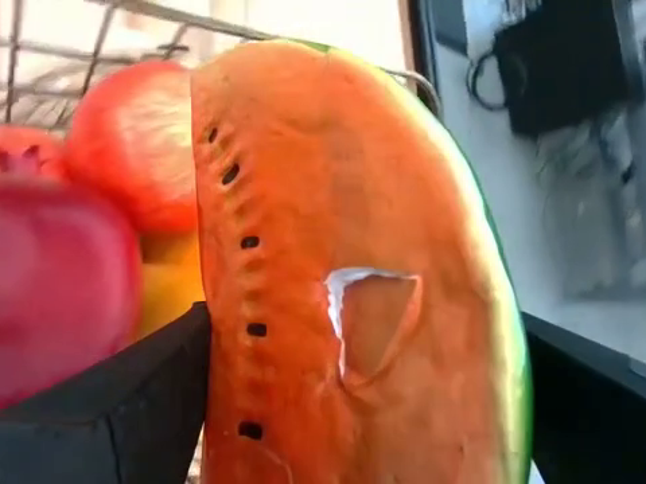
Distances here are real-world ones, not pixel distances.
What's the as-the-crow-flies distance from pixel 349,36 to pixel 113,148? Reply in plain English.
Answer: Just about 33.8 centimetres.
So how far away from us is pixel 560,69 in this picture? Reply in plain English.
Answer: Estimated at 212.9 centimetres.
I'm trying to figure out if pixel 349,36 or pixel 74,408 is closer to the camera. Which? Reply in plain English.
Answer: Pixel 74,408 is closer to the camera.
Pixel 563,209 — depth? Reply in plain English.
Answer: Maybe 264.7 centimetres.
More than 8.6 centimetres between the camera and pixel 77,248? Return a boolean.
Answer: True
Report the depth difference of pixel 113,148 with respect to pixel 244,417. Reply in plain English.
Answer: It's 8.1 centimetres farther away.
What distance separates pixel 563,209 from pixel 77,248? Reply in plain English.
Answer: About 295.2 centimetres apart.
